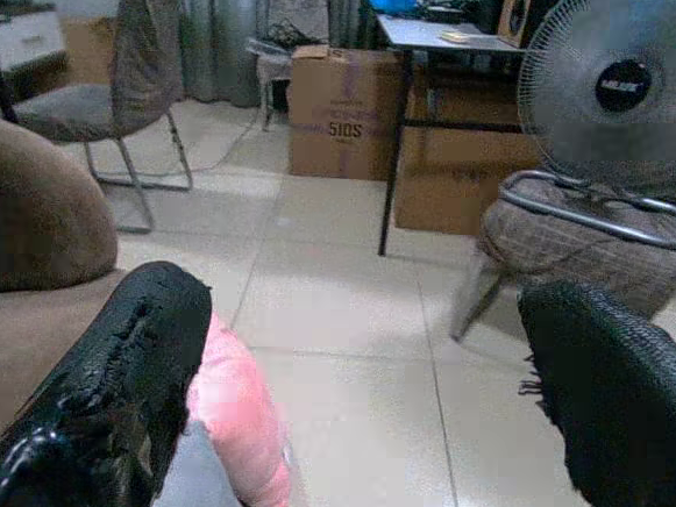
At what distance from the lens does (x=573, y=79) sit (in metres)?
0.990

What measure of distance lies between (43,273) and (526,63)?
108.2 cm

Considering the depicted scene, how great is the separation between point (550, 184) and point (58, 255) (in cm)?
111.9

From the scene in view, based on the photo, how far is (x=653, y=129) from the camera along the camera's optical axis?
0.941 m

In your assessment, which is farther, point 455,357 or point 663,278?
point 455,357

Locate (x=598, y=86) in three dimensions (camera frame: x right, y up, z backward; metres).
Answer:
(0.520, 0.333, -0.950)

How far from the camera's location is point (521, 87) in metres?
1.106

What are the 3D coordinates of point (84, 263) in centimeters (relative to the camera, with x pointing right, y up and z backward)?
(-45.2, -1.8, -83.6)

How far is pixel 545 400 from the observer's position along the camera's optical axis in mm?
102

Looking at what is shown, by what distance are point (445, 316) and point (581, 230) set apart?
19.04 inches

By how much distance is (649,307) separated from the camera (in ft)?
3.082

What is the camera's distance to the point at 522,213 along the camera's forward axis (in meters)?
1.065

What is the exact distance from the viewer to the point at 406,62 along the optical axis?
1.308 metres

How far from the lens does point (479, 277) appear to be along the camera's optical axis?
1.175 m

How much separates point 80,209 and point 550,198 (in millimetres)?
1007

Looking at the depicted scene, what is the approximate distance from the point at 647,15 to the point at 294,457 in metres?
1.112

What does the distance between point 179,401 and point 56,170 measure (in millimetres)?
856

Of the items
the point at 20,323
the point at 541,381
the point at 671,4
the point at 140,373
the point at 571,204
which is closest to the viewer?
the point at 140,373

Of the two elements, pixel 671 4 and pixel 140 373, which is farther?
pixel 671 4

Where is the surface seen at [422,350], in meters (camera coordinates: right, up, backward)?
(0.225, -0.258, -1.263)

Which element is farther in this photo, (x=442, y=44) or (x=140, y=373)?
(x=442, y=44)

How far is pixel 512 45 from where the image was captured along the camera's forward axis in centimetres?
132.1

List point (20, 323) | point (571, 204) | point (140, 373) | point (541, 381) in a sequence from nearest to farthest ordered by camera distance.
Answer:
point (140, 373) < point (541, 381) < point (20, 323) < point (571, 204)
